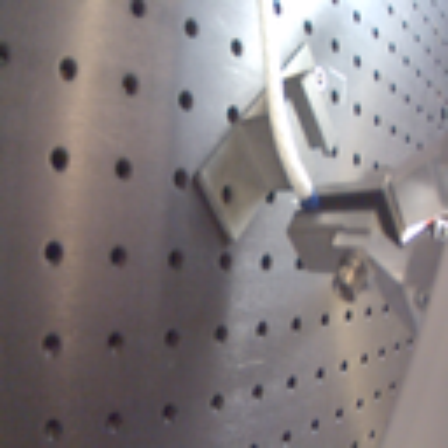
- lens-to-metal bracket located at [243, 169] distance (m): 0.177
